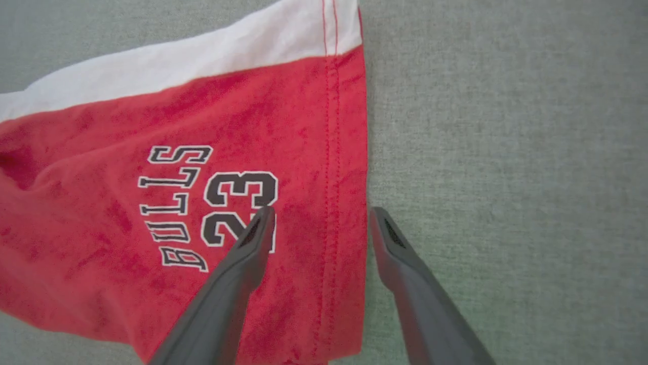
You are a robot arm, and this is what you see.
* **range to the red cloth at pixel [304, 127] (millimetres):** 120
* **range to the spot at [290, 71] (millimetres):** 124
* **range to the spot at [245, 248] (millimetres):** 81
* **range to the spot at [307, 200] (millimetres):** 114
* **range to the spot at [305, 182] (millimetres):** 115
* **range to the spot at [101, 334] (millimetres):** 129
